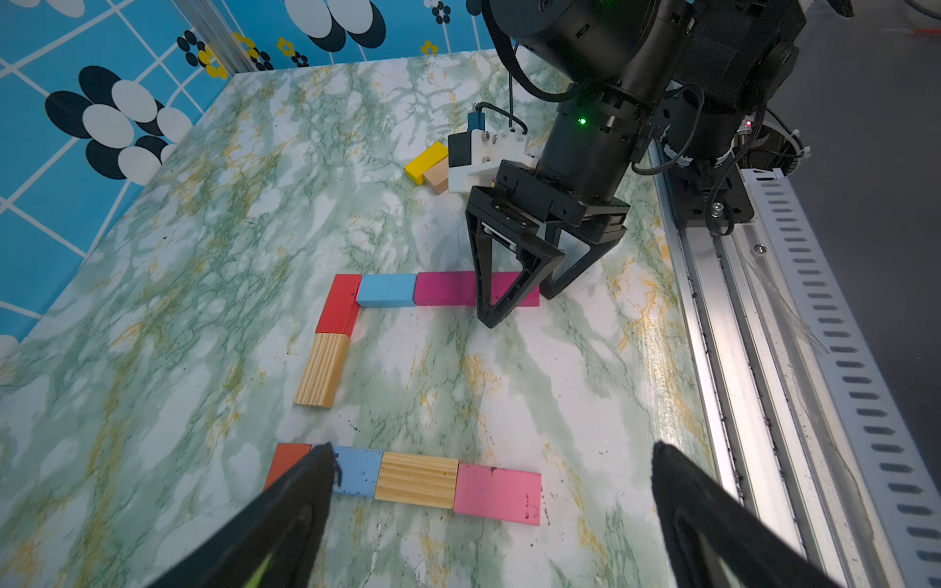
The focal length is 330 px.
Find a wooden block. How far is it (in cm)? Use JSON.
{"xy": [416, 478], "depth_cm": 24.1}
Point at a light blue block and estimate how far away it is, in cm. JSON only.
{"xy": [387, 290], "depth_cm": 32.5}
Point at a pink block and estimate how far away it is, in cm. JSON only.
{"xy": [494, 493], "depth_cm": 22.9}
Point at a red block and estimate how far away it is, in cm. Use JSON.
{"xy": [341, 309], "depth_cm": 32.0}
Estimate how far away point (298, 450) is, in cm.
26.0
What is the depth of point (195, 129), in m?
0.548
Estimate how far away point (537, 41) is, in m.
0.149
